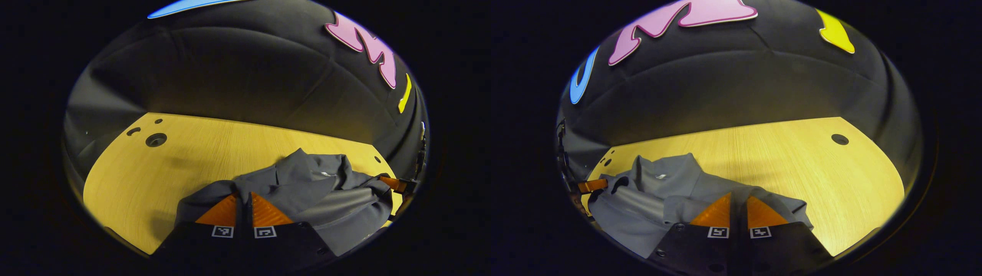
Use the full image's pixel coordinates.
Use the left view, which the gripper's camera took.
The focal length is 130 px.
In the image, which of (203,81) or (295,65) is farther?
(203,81)

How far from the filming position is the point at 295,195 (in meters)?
0.161

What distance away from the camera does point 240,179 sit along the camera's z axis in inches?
7.54

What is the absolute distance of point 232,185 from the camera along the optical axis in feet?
0.520

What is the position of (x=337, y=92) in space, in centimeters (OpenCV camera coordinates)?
(22.1, -13.4, 20.7)

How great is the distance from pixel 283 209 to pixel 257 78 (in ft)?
0.862

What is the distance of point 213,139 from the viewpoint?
0.262m

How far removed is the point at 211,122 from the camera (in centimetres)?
31.3

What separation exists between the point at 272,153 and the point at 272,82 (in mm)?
167

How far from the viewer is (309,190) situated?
0.551 ft

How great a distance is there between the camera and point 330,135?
1.145 ft

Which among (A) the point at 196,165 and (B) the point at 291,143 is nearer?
(A) the point at 196,165

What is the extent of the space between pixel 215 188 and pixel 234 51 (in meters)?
0.255

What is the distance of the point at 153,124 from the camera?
26.7 centimetres

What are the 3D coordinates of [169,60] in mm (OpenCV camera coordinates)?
(-155, -187, 162)

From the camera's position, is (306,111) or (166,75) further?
(306,111)

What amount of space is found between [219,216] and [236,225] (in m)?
0.019
